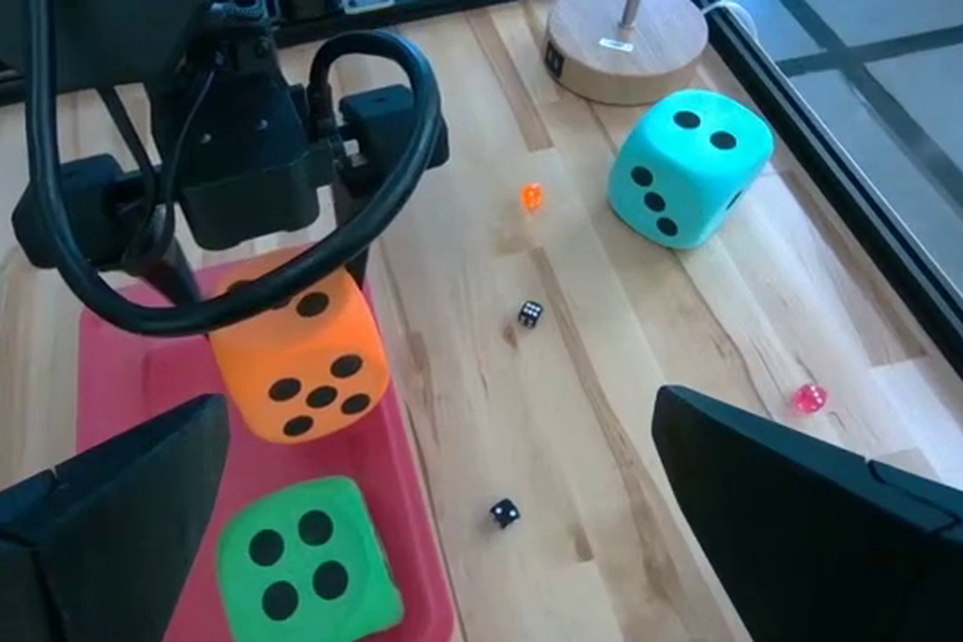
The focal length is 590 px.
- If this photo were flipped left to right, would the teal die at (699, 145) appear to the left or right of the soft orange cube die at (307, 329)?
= left
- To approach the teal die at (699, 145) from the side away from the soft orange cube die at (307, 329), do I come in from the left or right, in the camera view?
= right
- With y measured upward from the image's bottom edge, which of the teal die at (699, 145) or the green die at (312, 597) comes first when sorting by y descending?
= the teal die
